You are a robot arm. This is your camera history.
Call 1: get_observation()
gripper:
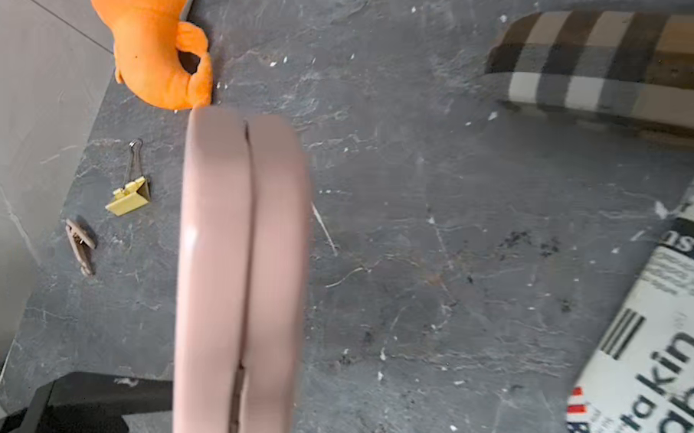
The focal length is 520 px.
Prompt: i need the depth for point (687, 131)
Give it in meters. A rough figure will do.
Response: 0.29 m

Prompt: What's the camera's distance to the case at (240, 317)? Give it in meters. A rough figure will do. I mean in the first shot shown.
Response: 0.11 m

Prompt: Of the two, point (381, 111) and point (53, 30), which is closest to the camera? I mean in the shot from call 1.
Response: point (381, 111)

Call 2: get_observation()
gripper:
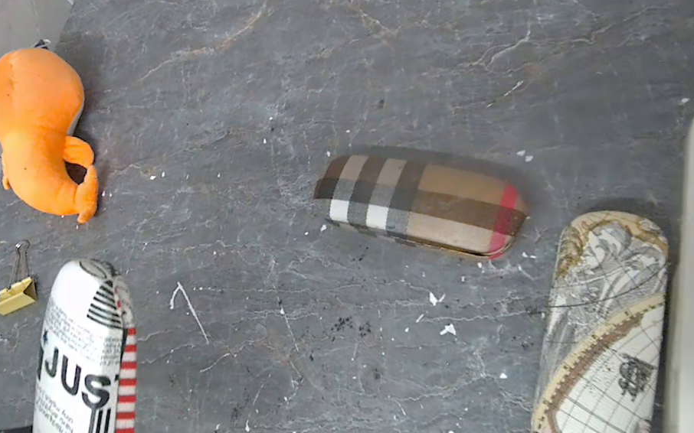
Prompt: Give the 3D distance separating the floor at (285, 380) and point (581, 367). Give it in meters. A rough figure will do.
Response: 0.22 m

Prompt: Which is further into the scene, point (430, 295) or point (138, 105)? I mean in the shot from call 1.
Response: point (138, 105)

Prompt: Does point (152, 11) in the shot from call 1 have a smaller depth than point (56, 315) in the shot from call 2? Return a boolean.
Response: false

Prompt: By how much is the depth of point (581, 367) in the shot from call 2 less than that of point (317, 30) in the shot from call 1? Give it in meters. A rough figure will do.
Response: 0.13 m

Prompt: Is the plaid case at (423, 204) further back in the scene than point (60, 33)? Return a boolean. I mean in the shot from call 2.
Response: false

